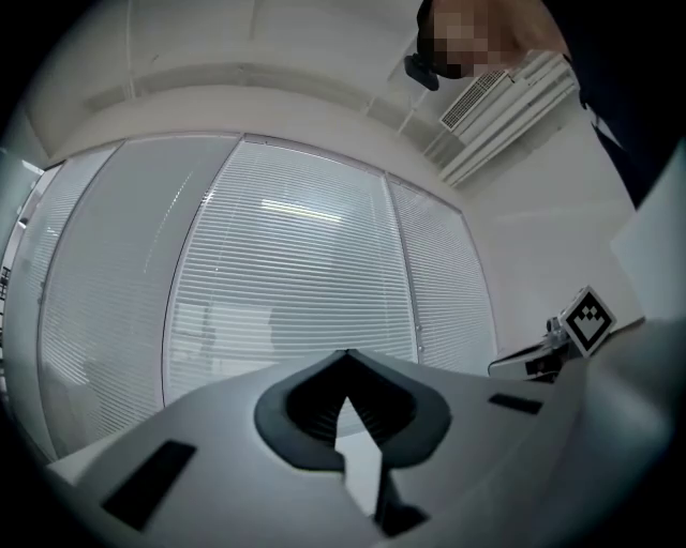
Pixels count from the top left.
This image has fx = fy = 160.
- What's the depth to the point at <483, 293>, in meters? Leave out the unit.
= 1.141
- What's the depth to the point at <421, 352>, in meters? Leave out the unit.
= 0.716
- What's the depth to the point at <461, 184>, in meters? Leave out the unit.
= 1.681
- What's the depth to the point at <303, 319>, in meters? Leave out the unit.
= 0.571
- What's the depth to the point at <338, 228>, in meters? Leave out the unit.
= 0.755
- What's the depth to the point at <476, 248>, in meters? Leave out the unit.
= 1.305
